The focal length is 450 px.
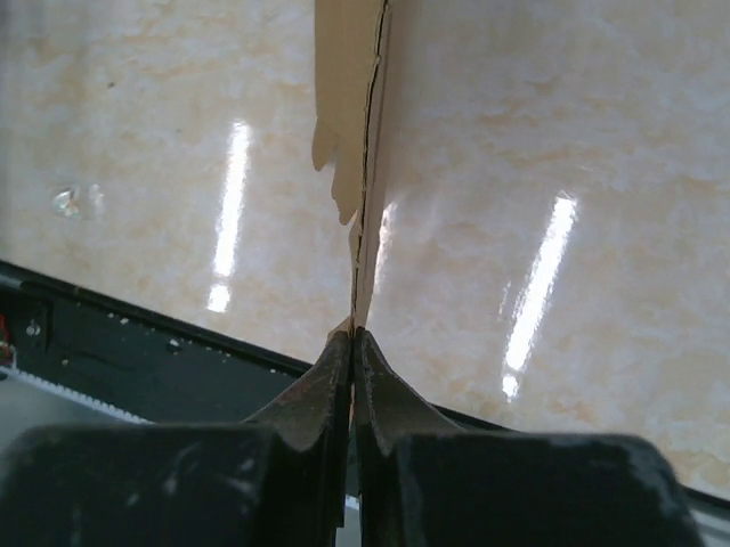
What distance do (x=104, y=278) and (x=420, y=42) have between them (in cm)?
41.5

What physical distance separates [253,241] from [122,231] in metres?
0.16

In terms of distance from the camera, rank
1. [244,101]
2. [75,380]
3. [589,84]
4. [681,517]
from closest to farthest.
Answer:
1. [681,517]
2. [589,84]
3. [244,101]
4. [75,380]

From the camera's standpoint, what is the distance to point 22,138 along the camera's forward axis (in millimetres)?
484

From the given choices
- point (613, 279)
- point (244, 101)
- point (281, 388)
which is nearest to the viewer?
point (613, 279)

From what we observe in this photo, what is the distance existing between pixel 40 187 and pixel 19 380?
0.25 metres

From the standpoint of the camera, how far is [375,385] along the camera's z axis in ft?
0.31

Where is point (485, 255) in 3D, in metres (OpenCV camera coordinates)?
(0.108, -0.019, 0.401)

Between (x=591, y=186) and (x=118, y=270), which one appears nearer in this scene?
(x=591, y=186)

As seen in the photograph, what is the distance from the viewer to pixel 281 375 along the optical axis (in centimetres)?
47.3

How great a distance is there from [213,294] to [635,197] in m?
0.41

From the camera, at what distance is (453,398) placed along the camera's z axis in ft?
1.44

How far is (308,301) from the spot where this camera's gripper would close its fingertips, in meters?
0.31

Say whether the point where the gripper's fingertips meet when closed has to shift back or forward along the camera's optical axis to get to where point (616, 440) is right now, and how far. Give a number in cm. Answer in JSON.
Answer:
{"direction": "back", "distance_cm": 11.5}

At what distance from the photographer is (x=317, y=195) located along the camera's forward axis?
42.3cm

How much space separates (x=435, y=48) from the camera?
0.37 meters

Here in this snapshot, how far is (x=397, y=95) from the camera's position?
0.39 m

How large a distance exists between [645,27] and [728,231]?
17.3 cm

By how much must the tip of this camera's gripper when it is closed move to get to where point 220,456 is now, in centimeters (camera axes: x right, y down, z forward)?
(-0.7, -0.7, -11.7)

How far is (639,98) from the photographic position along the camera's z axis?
0.35 meters

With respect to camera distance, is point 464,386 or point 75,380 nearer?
point 464,386

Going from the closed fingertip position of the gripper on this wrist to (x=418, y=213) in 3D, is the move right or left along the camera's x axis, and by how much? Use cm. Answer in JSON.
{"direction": "right", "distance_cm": 5.2}

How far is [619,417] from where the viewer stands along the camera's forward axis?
0.41m

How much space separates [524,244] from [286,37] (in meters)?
0.28

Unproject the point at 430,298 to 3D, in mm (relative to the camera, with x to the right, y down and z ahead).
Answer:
(62, 20, 421)

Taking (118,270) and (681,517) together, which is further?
(118,270)

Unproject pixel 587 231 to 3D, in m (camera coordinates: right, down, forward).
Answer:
(0.189, -0.039, 0.377)
